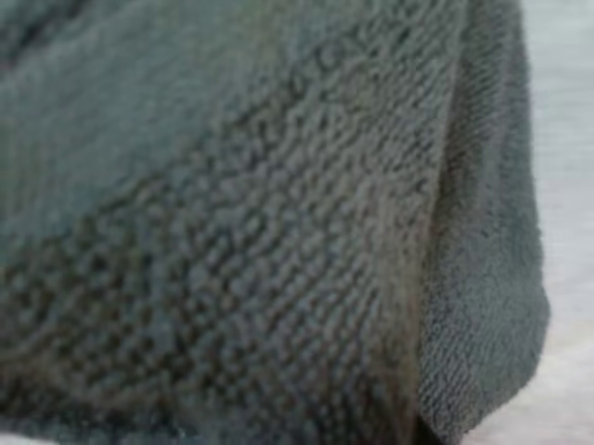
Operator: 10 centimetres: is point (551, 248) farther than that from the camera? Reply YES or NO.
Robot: YES
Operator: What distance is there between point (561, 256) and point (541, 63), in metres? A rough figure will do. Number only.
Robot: 0.07
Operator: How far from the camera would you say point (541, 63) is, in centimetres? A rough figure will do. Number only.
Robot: 15
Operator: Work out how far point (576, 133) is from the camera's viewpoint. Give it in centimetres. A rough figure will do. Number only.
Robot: 17
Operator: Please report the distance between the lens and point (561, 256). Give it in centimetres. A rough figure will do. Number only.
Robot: 19
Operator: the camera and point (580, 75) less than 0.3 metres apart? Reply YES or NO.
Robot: YES
